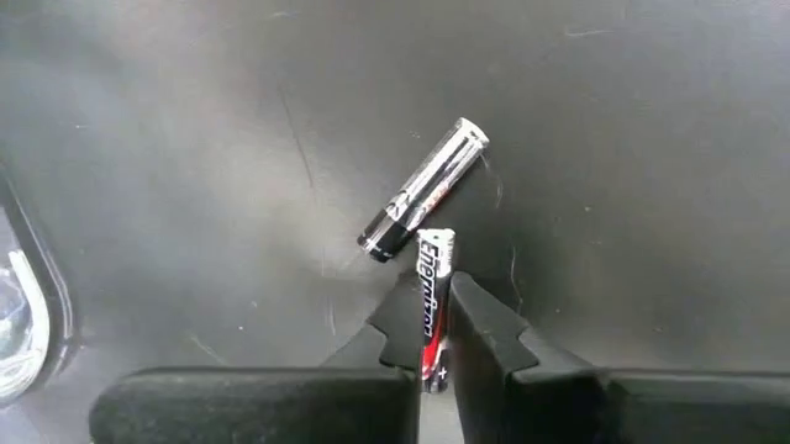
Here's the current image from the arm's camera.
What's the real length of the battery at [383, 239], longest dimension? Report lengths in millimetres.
Roughly 41 millimetres at its longest.
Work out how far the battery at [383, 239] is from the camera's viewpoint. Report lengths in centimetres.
It's 10.0 centimetres away.
